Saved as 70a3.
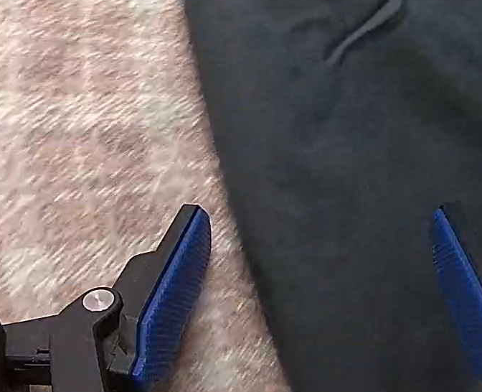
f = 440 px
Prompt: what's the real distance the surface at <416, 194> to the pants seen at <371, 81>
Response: roughly 2 in

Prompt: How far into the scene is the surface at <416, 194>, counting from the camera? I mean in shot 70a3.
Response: roughly 6 in

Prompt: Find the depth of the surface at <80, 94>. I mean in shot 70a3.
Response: roughly 5 in

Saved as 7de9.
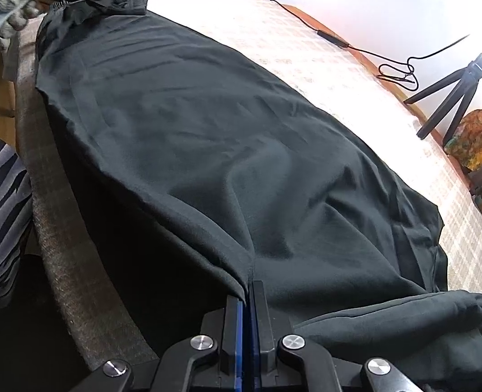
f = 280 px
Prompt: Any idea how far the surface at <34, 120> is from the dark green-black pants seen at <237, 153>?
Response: roughly 8 in

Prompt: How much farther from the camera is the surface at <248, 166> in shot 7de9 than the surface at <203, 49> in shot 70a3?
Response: 3 in

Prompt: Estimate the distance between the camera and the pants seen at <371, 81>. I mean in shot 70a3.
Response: roughly 6 in

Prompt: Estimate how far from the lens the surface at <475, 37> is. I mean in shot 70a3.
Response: roughly 7 in

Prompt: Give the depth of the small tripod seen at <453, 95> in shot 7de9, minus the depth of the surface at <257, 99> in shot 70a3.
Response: 8 in

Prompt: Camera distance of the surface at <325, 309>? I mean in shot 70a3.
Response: roughly 5 in

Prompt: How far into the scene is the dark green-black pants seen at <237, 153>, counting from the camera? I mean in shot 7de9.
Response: roughly 8 in

